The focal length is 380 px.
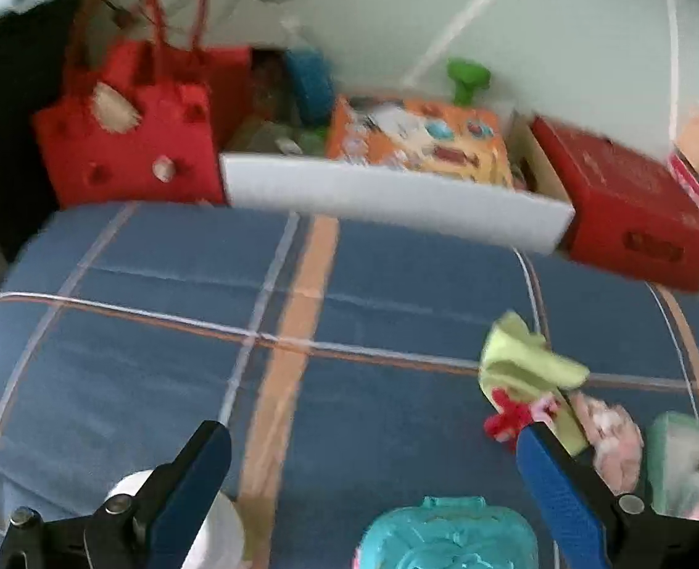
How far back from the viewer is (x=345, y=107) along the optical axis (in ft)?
1.596

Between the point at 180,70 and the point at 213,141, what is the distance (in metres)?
0.117

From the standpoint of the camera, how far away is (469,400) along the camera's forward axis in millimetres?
258

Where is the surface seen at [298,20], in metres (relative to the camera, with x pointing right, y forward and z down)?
(-0.089, 0.509, -0.436)

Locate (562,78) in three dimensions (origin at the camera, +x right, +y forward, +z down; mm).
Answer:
(369, 526, -380)

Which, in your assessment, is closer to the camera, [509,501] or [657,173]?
[509,501]

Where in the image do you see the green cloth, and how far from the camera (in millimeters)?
(528, 369), 243 millimeters

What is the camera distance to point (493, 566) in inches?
4.55

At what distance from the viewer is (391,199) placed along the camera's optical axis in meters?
0.402

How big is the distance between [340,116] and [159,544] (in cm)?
50.6

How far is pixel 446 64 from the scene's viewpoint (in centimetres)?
55.6

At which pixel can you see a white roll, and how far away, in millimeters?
[209, 540], 118 millimeters

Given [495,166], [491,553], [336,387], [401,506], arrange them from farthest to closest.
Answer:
[495,166] → [336,387] → [401,506] → [491,553]

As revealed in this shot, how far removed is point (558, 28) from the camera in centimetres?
46.0

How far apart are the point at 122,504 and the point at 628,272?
619mm

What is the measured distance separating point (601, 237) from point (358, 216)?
0.338 metres

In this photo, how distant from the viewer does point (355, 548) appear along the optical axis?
18.7cm

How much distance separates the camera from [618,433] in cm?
20.1

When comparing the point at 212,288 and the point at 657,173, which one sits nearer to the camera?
the point at 212,288
